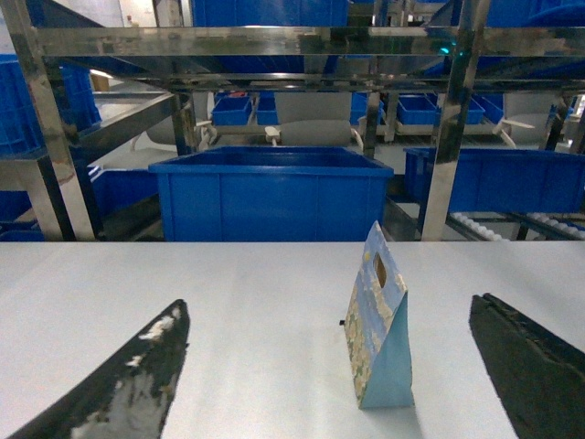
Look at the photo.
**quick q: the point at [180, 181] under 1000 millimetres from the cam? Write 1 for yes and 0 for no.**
1

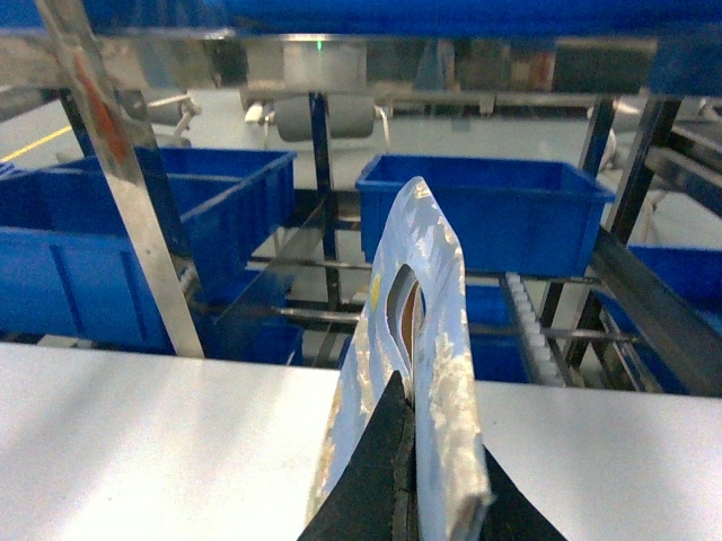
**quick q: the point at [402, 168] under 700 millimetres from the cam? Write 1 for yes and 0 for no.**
0

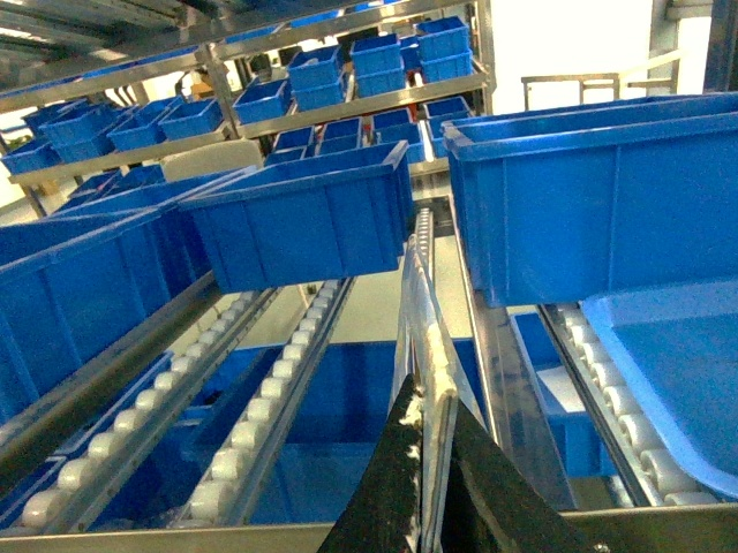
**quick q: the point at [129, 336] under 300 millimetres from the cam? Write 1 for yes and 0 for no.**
0

